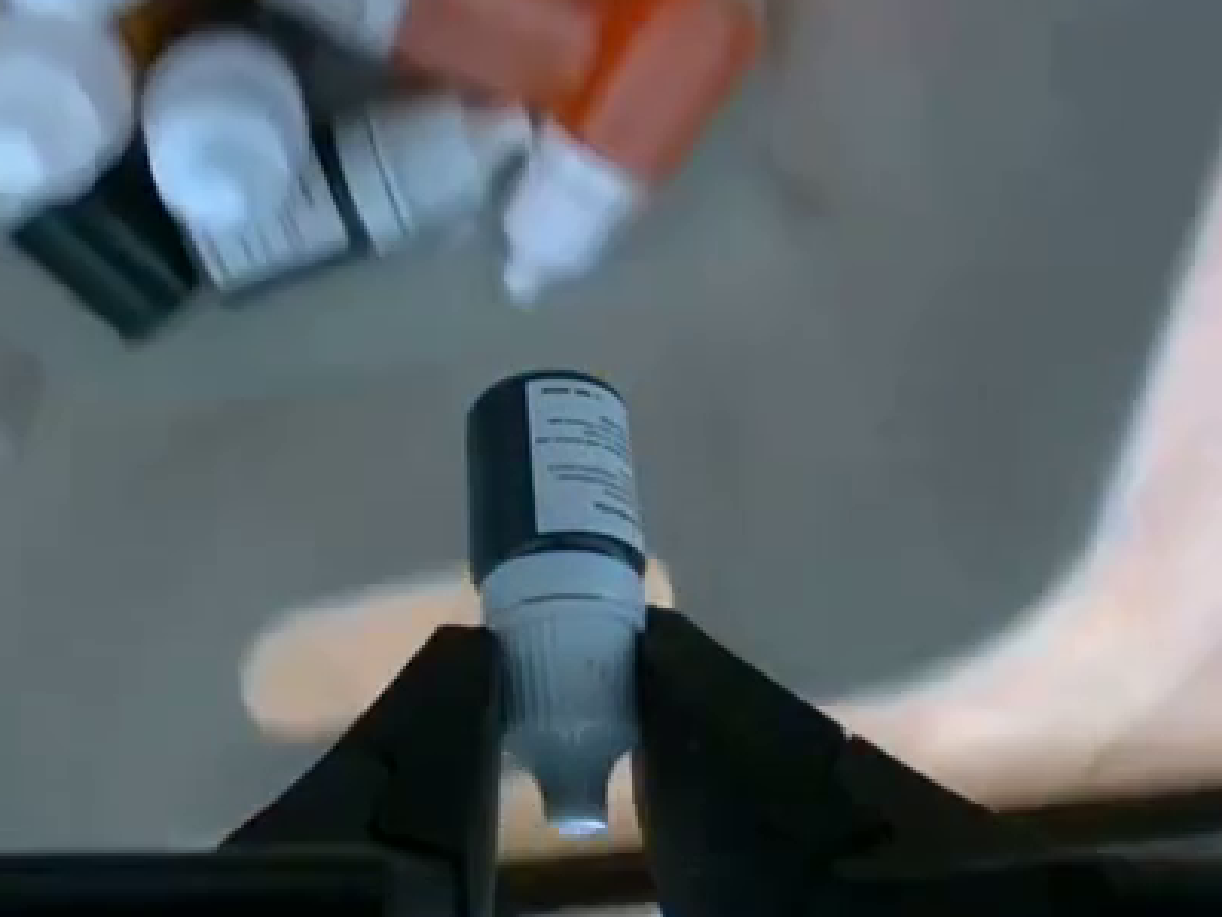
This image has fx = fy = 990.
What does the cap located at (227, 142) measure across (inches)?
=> 0.8 inches
